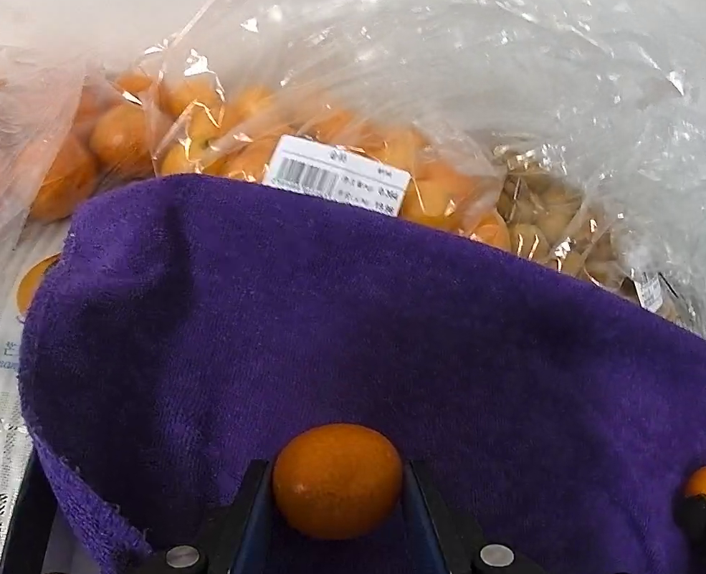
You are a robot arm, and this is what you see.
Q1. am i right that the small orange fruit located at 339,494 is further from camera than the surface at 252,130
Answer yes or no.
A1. No

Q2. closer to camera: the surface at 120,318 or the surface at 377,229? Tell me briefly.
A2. That's the surface at 120,318.

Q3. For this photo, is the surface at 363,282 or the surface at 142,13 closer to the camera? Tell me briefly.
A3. The surface at 363,282 is nearer.

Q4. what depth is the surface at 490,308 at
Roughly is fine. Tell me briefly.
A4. It's roughly 17cm from the lens.

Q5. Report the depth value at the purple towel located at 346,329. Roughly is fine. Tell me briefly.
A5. I'd say 16cm.

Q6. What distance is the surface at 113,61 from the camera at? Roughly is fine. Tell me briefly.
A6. Maybe 21cm.

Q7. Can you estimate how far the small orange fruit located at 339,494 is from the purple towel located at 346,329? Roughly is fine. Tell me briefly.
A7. Best guess: 7cm.

